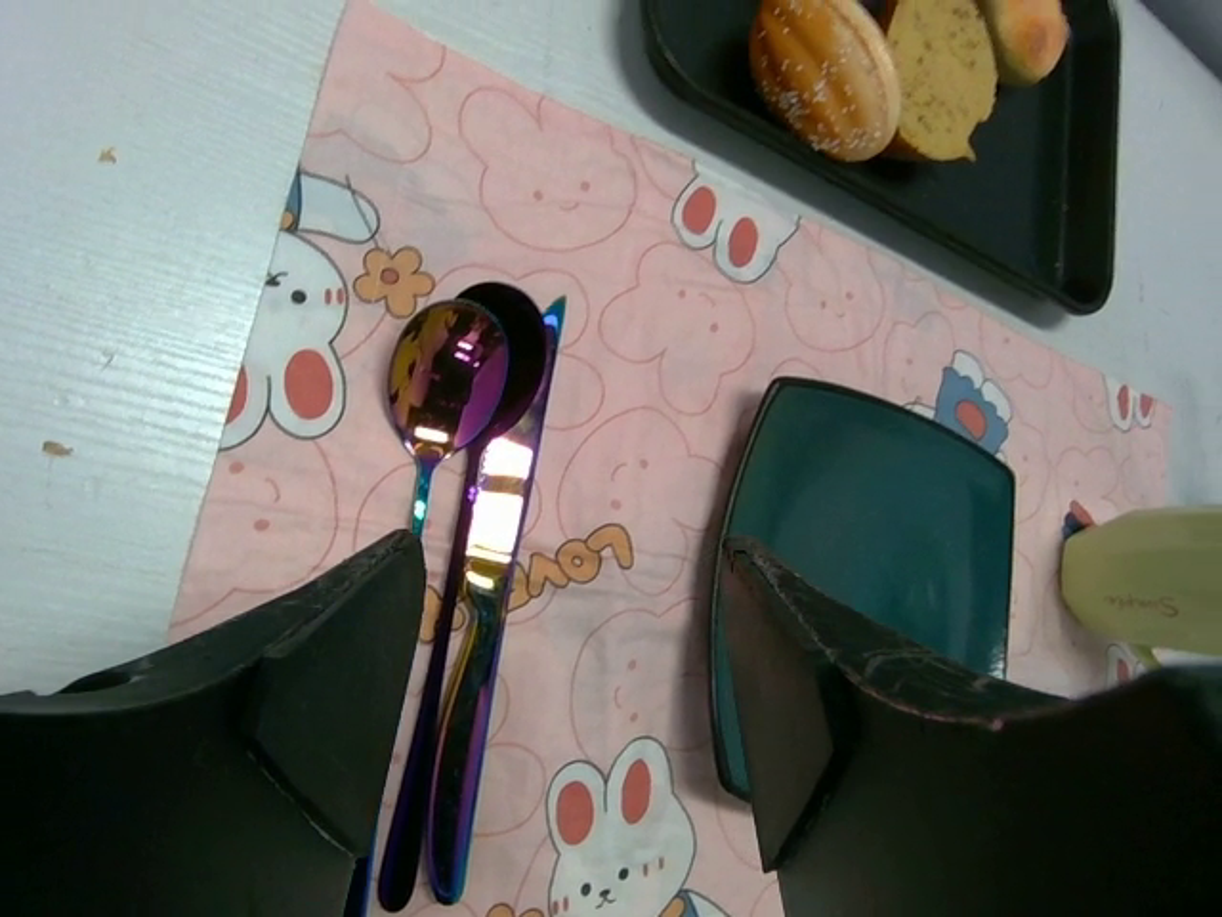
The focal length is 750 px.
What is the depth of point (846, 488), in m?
0.332
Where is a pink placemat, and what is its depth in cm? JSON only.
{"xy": [447, 180], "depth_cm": 27.3}
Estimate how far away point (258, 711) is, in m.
0.078
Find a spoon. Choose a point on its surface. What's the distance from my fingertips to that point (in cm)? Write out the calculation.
Where the fingertips would meet: pixel (569, 550), depth ≈ 14.9 cm
Spoon: pixel (451, 362), depth ≈ 23.6 cm
Ahead = object depth - fingertip depth = 23.6 - 14.9 = 8.7 cm
Right of the fingertips ≈ -4.0 cm
Down from the fingertips ≈ -4.9 cm
Distance = √(ahead² + right² + down²) = √(8.7² + (-4.0)² + (-4.9)²) = 10.8 cm
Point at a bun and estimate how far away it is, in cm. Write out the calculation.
Pixel: (825, 75)
Edges: (755, 81), (898, 81)
Span in the image = 898 - 755 = 143 px
True span ≈ 6.0 cm
Depth = focal length · true span / span in the image = 750 · 6.0 / 143 = 31.5 cm
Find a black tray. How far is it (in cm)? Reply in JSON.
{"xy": [1024, 211], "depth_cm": 45.2}
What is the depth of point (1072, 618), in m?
0.434
